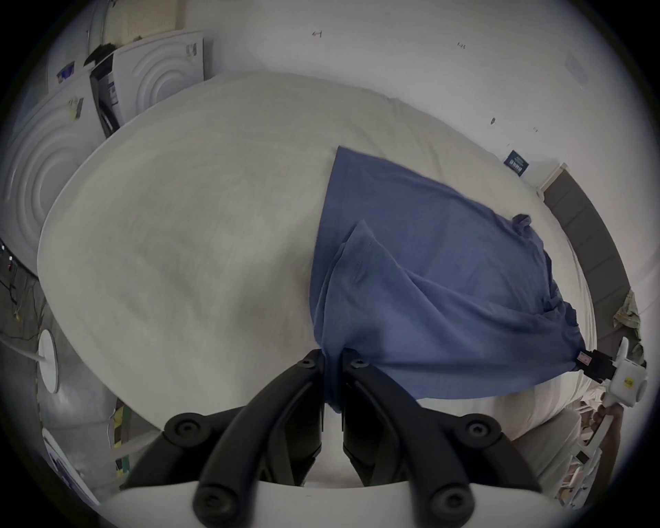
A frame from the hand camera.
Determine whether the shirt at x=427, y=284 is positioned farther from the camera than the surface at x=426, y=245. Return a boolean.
False

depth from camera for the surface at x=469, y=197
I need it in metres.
0.325 metres or so.

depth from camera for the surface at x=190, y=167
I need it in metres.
0.213 metres.

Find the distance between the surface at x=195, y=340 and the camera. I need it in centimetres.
The surface at x=195, y=340 sits about 13.0 centimetres away.

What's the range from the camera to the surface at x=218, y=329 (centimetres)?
The camera is 13.9 centimetres from the surface at x=218, y=329.

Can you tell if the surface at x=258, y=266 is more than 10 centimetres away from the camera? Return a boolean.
True

